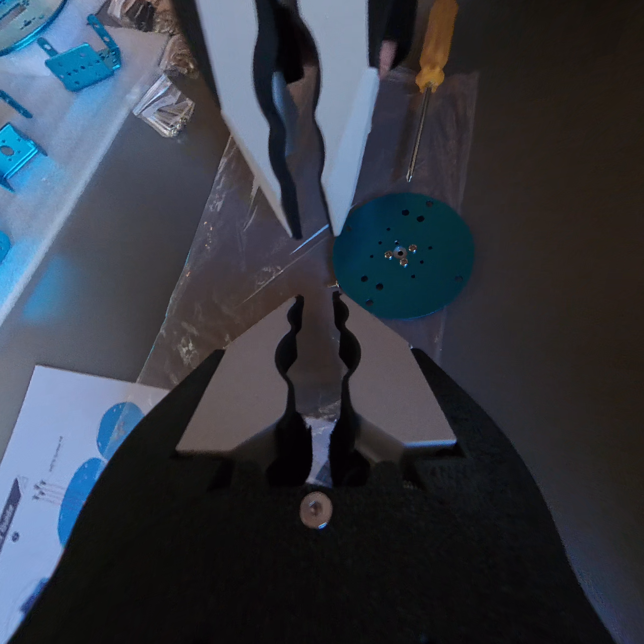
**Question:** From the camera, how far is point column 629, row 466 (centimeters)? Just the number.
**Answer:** 12.3

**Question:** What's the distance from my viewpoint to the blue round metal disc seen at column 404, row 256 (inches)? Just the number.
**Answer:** 6.3

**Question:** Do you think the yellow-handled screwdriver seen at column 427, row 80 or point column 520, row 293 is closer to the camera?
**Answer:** point column 520, row 293

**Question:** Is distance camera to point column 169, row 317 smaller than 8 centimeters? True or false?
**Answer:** False

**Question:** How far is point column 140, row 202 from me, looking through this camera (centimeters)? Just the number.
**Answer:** 21.1

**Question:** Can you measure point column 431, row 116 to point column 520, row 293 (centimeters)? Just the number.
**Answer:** 13.2

